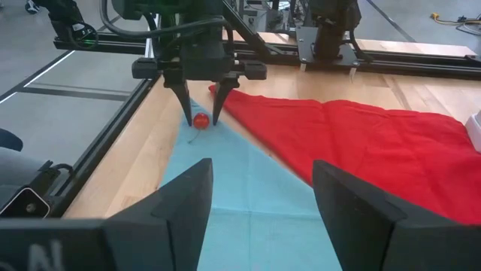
Input: The cherry at (200,120) is on the left or the right of the end effector? Reply in plain English.
Output: Left, as far as I can tell.
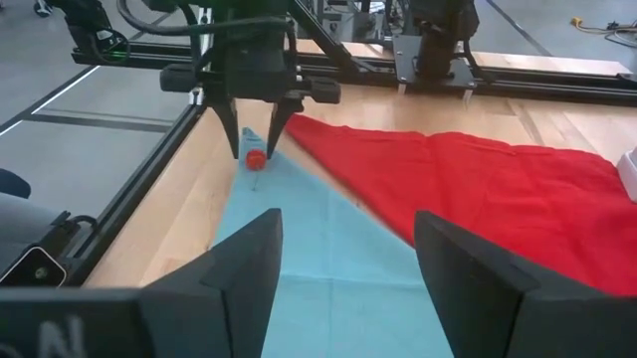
Input: The cherry at (256,157) is on the left or the right of the end effector? Reply in plain English.
Output: Left, as far as I can tell.
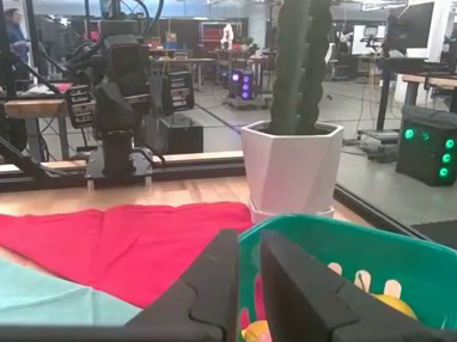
Input: The basket at (366,274) is on the left or the right of the end effector? Reply in plain English.
Output: Right, as far as I can tell.
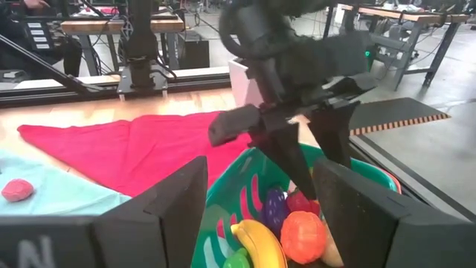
Input: The purple eggplant is on the left or the right of the end effector? Reply in plain English.
Output: Right, as far as I can tell.
